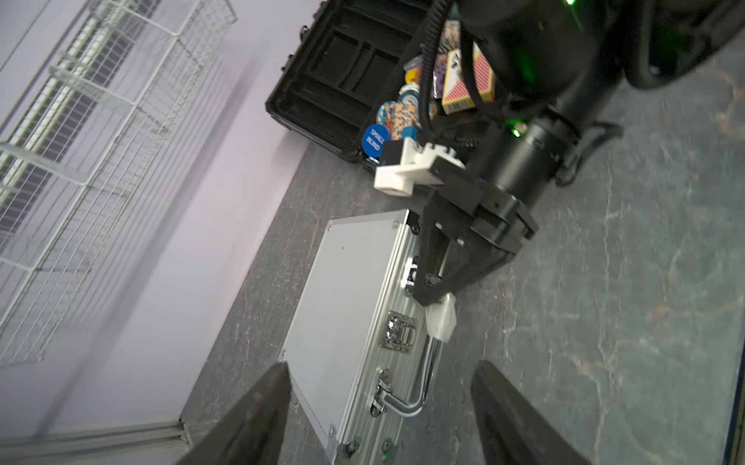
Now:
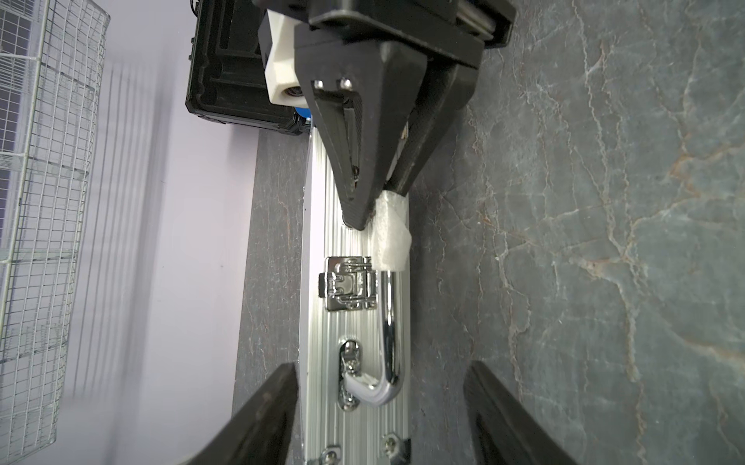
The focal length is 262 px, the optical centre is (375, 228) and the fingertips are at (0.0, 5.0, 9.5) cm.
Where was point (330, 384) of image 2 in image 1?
[367, 395]
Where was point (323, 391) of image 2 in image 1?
[362, 398]
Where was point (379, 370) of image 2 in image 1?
[404, 395]
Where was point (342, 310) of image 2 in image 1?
[387, 348]
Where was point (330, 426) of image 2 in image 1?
[359, 423]
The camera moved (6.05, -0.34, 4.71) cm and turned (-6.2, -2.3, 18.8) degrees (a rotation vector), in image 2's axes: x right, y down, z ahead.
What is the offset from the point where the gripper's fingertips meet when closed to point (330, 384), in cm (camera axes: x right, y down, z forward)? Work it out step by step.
Match in image 1: (367, 395)
Lens distortion: small
Without the rotation = (367, 395) rotated by (6.2, 2.3, -18.8) degrees = (424, 351)
Disparity in x = 424 - 330 = 94 px
Pixels from centre = 424 - 375 = 49 px
Depth = (focal length · move right - pixels from centre · move ahead) / disparity = (262 · 6.05 - 49 · 4.71) / 94 = (1585.1 - 230.79) / 94 = 1354.31 / 94 = 14.4 cm
Right of the camera ≈ -2.6 cm
Down from the camera ≈ 8.0 cm
Offset = (right, down, depth) - fingertips = (-2.6, 8.0, 14.4) - (0.0, 5.0, 9.5) = (-2.6, 3.0, 4.9) cm
Is that point where the fingertips would close? no
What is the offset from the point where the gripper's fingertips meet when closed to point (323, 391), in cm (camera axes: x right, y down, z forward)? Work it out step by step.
Match in image 1: (362, 398)
Lens distortion: small
Without the rotation = (362, 398) rotated by (6.2, 2.3, -18.8) degrees = (421, 355)
Disparity in x = 421 - 323 = 98 px
Pixels from centre = 421 - 375 = 46 px
Depth = (focal length · move right - pixels from centre · move ahead) / disparity = (262 · 6.05 - 46 · 4.71) / 98 = (1585.1 - 216.66) / 98 = 1368.44 / 98 = 14.0 cm
Right of the camera ≈ -2.8 cm
Down from the camera ≈ 8.2 cm
Offset = (right, down, depth) - fingertips = (-2.8, 8.2, 14.0) - (0.0, 5.0, 9.5) = (-2.8, 3.2, 4.5) cm
Is that point where the fingertips would close? no
